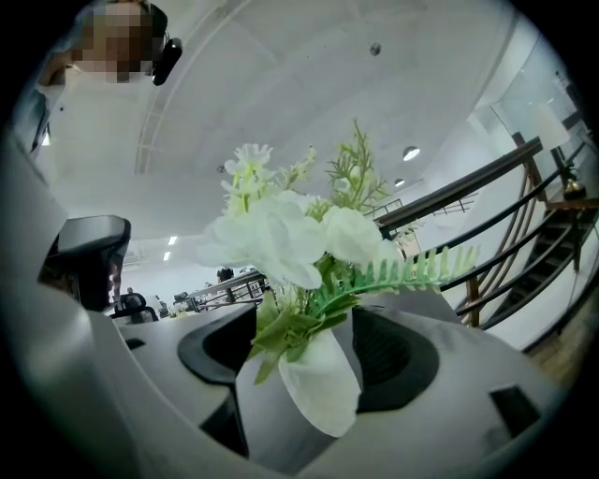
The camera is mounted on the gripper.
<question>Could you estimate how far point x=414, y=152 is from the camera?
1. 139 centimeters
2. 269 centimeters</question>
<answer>2. 269 centimeters</answer>
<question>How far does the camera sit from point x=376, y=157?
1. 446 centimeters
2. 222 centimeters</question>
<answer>1. 446 centimeters</answer>
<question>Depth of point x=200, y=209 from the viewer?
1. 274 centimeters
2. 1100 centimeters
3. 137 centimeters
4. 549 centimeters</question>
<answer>1. 274 centimeters</answer>
